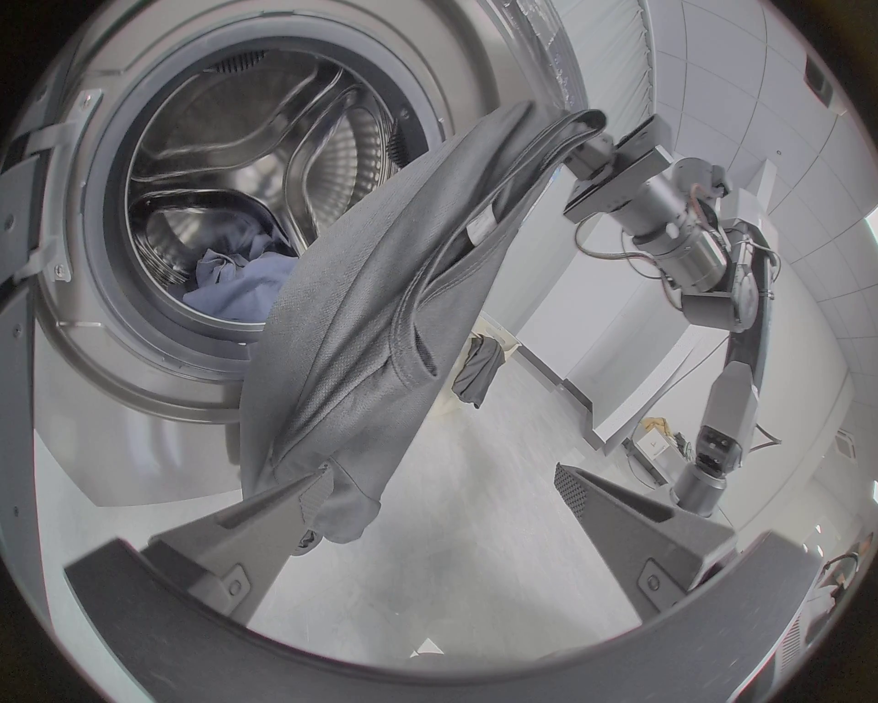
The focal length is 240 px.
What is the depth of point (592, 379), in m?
2.265
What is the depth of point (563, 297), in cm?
220.6
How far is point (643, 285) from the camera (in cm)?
184.8
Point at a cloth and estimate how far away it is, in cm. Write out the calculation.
Position in the image: (486, 357)
Edges: (464, 402), (494, 338)
Size in pixels = sqrt((494 - 464)**2 + (402 - 338)**2) = 71 px
Physical size ~ 20.9 cm
Distance from the camera = focal length * physical size / size in pixels = 240 * 20.9 / 71 = 70.6 cm
